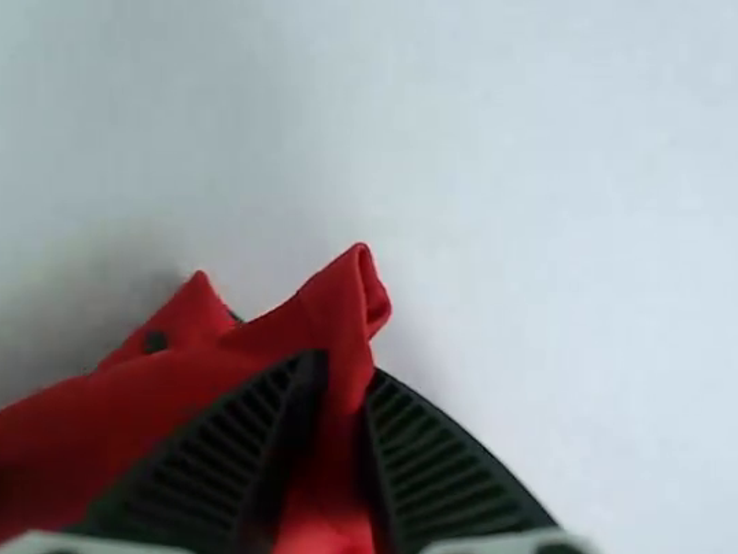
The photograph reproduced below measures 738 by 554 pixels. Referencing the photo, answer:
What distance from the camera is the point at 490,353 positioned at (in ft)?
0.692

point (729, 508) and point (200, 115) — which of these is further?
point (729, 508)

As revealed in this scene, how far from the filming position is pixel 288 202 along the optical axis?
0.650ft

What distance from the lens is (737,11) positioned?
0.722 feet

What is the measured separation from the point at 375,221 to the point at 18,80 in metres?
0.116

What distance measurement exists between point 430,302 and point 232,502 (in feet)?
0.421

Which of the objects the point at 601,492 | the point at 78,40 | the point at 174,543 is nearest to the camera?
the point at 174,543

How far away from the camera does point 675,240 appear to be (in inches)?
8.66

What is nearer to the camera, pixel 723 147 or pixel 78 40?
pixel 78 40

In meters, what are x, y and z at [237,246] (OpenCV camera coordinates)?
(-0.042, -0.010, 0.196)

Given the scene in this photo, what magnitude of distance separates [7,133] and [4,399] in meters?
0.080

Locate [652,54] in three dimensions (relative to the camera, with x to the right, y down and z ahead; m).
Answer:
(0.098, -0.077, 0.216)

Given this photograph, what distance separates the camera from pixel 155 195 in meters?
0.192

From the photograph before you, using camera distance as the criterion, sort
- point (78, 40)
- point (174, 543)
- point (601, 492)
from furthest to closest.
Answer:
point (601, 492)
point (78, 40)
point (174, 543)

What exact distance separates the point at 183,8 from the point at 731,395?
0.749ft

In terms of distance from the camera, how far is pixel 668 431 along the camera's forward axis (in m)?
0.222

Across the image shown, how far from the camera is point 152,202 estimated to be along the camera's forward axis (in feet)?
0.630

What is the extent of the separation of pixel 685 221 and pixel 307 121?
136mm

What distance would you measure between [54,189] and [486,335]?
0.145m

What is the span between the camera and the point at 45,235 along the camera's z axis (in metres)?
0.188

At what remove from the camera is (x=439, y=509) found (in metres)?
0.087

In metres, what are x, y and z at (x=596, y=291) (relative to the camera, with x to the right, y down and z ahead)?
(0.079, 0.005, 0.216)

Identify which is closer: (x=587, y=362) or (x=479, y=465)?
(x=479, y=465)
